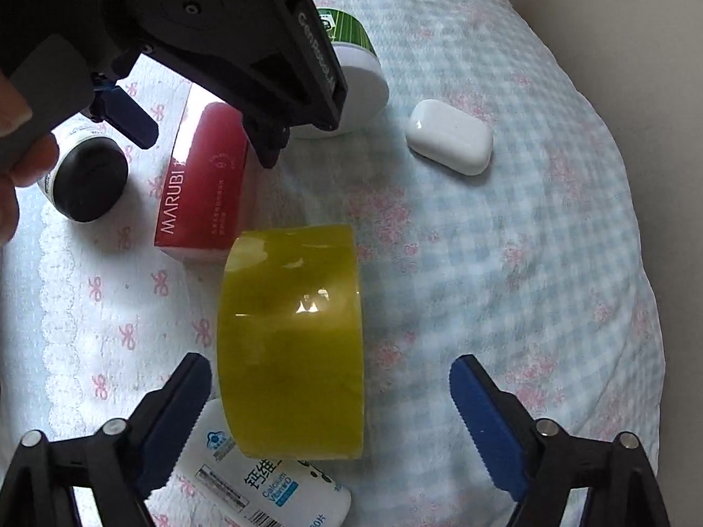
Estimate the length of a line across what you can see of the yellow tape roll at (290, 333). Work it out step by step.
Physical size ≈ 4.1 cm
Edge pixels: (217, 346), (362, 341)
Size in the image = √((362 - 217)² + (346 - 341)²) = 145 px
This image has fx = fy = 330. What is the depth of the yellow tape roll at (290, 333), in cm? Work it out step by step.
Depth = focal length · physical size / size in the image = 330 · 4.1 / 145 = 9.3 cm
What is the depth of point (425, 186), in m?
0.194
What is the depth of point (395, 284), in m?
0.179
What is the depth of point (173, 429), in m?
0.077
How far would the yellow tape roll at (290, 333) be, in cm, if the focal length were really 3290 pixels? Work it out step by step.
Depth = focal length · physical size / size in the image = 3290 · 4.1 / 145 = 93.0 cm
